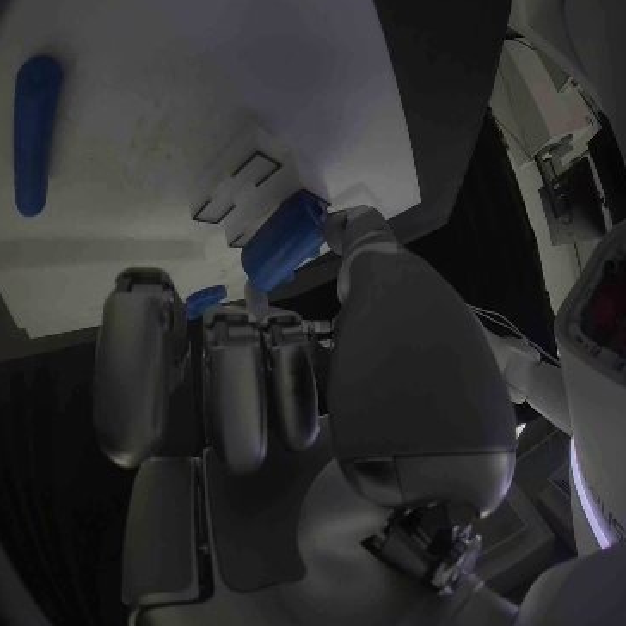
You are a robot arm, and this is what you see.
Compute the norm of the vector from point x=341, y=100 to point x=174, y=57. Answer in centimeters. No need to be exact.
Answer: About 8 cm apart.
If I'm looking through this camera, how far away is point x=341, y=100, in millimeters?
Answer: Roughly 92 mm.
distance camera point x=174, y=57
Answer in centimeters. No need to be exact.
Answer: 5 cm, roughly.
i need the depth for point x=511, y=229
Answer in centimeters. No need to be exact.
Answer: Approximately 94 cm.
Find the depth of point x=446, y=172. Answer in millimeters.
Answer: It's 226 mm away.
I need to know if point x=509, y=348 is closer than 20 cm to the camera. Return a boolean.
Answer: false
